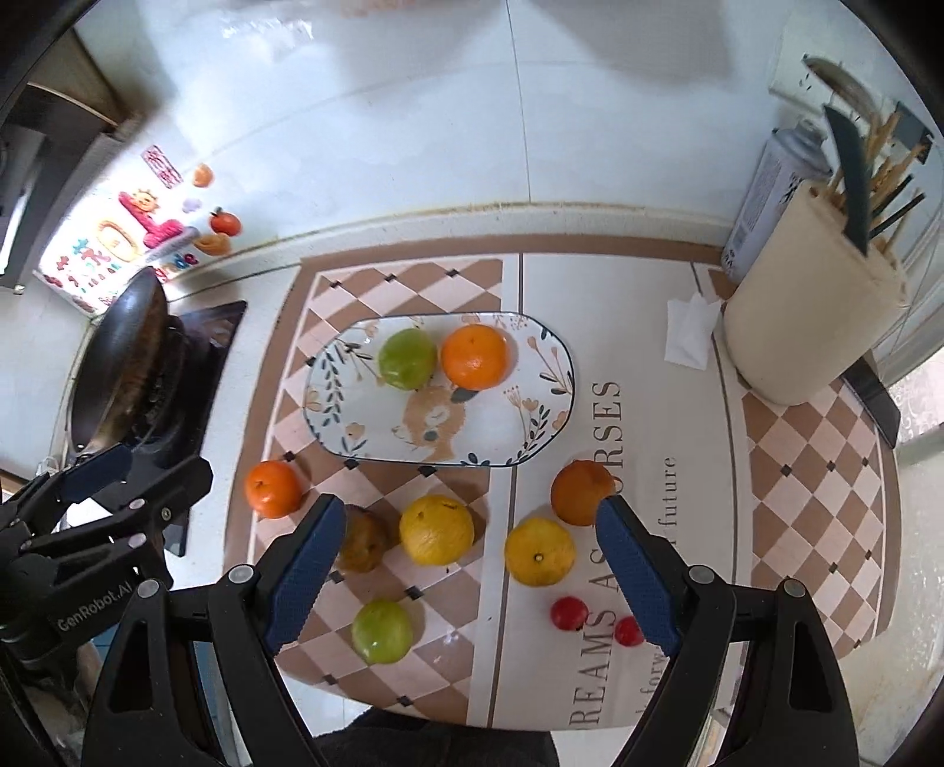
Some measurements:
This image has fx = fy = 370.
Question: Looking at the picture, what's the actual width of the green fruit near column 407, row 359, in m? Round it.
Answer: About 0.05 meters

Question: The orange near column 475, row 357: how wide, in m? Round it.
Answer: About 0.07 meters

Question: Please compare the brown pear near column 364, row 540 and the white tissue near column 687, row 330 and say which is nearer to the camera.
Answer: The brown pear

Question: Checking: how far is the green fruit near column 407, row 359 from my camera right now, in m? Round it.
Answer: About 0.33 meters

Question: how far away is the orange near column 475, row 357 from the camera in this shot
Answer in m. Round it.
Answer: About 0.32 meters

Question: Camera-to-patterned oval plate near column 531, row 425 range, in m? Round it.
Answer: About 0.33 meters

